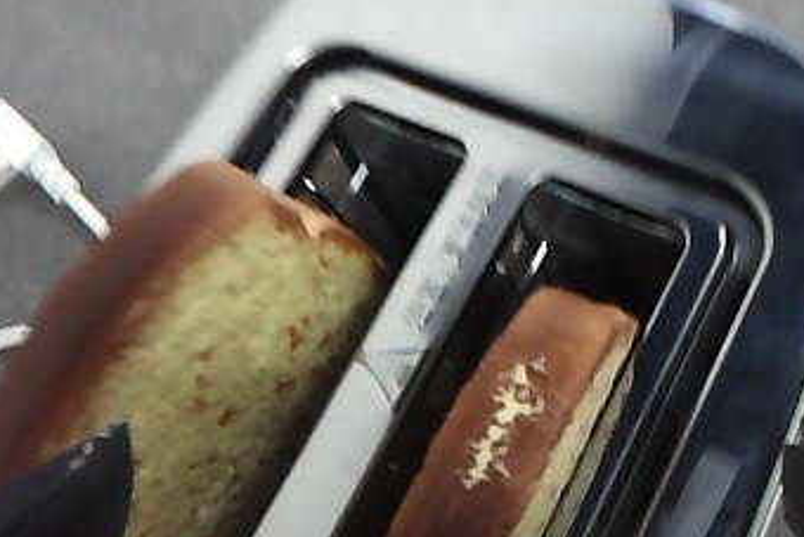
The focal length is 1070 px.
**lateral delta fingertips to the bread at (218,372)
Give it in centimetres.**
4.9 cm left

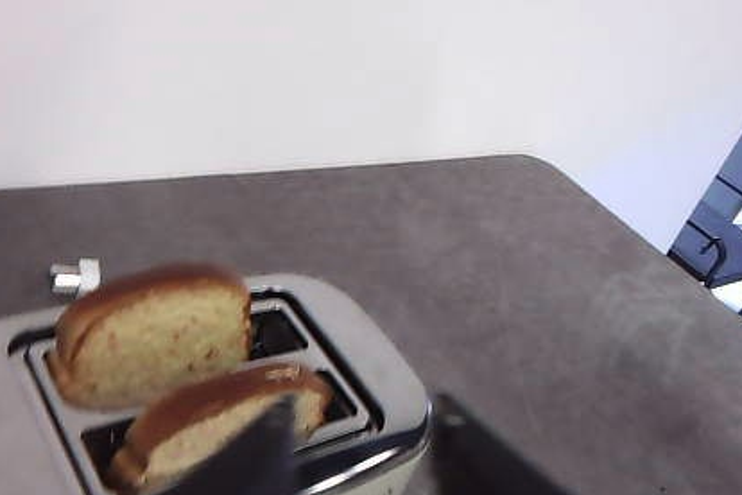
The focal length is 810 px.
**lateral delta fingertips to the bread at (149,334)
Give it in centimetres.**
10.8 cm left

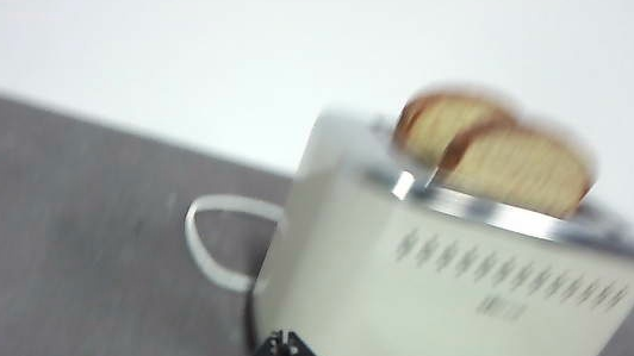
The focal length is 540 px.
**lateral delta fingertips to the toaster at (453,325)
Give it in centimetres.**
10.8 cm right

